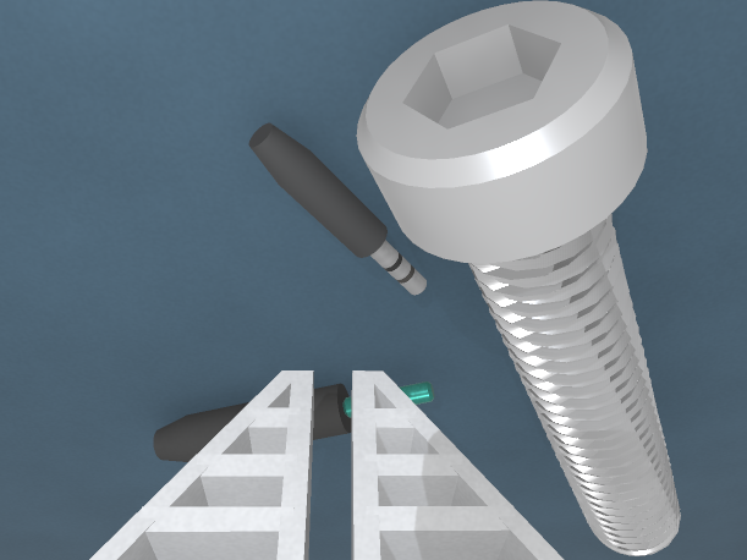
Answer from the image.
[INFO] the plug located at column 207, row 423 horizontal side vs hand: Left.
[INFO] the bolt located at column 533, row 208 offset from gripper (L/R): Right 0.9 inches.
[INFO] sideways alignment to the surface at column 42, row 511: Left 3.1 inches.
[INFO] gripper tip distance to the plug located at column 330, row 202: 1.2 inches.
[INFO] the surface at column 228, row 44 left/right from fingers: Left 0.5 inches.
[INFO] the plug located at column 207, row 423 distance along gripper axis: 0.5 inches.
